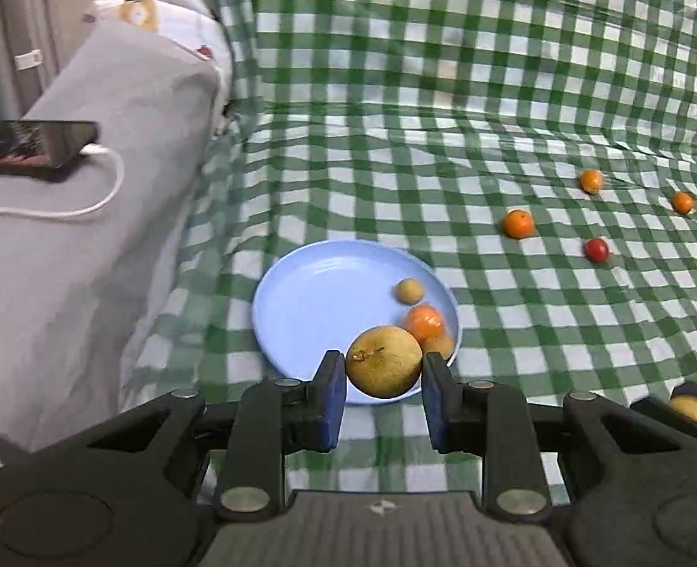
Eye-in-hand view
the spot at pixel <479, 274> depth estimate:
20.9 inches.
depth of the spot at pixel <141, 205>:
16.1 inches.
nearer to lens (the spot at pixel <449, 93> / the spot at pixel <160, 14>):
The spot at pixel <160, 14>.
more remote of the spot at pixel <620, 94> and the spot at pixel <142, 184>:
The spot at pixel <620, 94>.
the spot at pixel <560, 62> camera distance:
27.8 inches.
